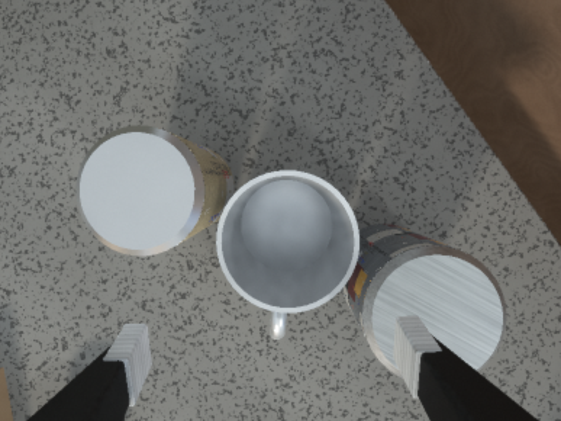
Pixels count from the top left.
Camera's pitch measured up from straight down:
4 deg
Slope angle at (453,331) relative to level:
0 deg
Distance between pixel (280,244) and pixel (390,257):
4.5 in
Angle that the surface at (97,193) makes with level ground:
0 deg
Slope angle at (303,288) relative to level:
89 deg
